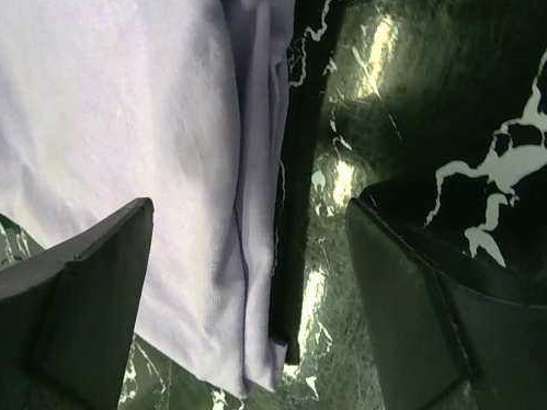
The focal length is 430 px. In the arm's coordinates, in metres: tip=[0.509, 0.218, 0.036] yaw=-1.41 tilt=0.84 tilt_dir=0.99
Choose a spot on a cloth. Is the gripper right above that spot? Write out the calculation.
Cloth: at (125, 48)
Spot straight below the gripper: (265, 197)
Error right in the picture ≈ -0.050 m
Error up in the picture ≈ 0.052 m
Picture right, in the arm's axes = (cos(yaw), sin(yaw)) = (cos(-1.41), sin(-1.41)) = (0.160, -0.987)
Picture up, in the arm's axes = (-sin(yaw), cos(yaw)) = (0.987, 0.160)
Move = error right × picture right + error up × picture up = -0.050 × (0.160, -0.987) + 0.052 × (0.987, 0.160) = (0.043, 0.058) m
Goal = tip + move = (0.509, 0.218) + (0.043, 0.058) = (0.552, 0.276) m
Distance to move = √(0.043² + 0.058²) = 0.072 m
Lined up (within 0.02 m)? 0.072 ≥ 0.02, so no
